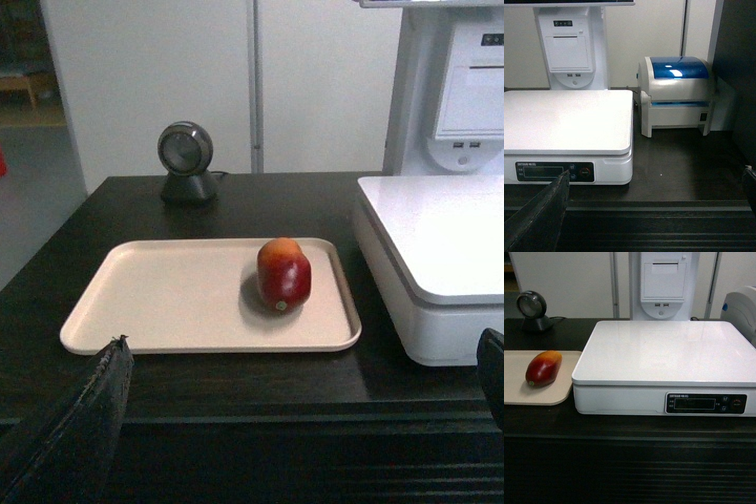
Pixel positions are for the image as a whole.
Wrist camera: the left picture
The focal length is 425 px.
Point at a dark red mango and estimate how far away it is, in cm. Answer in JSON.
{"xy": [284, 276], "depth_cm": 43.4}
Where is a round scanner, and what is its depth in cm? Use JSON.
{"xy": [185, 160], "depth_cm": 71.2}
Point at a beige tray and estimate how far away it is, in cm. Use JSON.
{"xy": [170, 306], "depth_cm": 47.4}
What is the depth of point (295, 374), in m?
0.384
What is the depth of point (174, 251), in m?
0.585
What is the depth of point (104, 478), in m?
0.088
